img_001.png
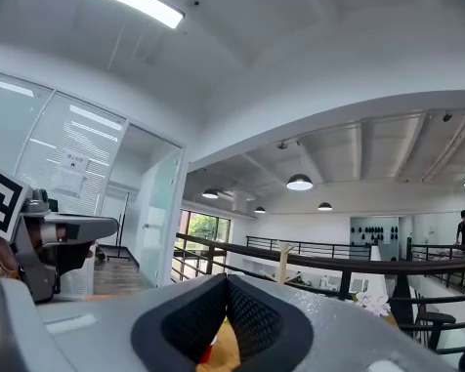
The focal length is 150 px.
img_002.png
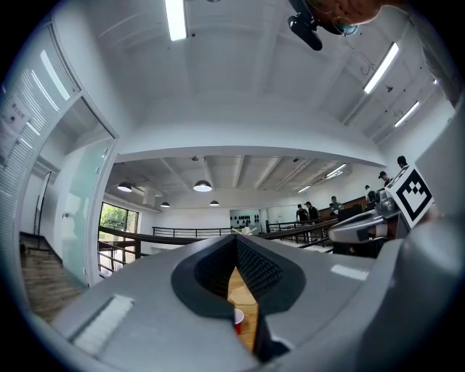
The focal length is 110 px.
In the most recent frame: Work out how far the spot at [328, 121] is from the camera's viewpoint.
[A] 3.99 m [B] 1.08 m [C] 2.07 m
[C]
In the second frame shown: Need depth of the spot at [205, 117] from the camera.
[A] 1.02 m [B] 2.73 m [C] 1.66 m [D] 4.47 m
[C]
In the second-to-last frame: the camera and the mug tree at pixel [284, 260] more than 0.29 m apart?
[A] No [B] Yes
[B]
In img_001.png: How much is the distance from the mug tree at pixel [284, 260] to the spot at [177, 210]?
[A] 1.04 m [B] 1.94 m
[B]
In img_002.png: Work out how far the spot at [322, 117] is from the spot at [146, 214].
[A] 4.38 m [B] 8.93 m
[B]
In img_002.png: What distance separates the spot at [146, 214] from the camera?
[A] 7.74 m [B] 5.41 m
[B]
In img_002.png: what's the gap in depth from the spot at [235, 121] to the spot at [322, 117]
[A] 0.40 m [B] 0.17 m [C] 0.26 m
[A]
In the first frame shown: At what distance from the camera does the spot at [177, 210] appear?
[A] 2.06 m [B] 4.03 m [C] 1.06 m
[A]
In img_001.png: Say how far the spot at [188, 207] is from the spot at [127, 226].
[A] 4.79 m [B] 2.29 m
[B]
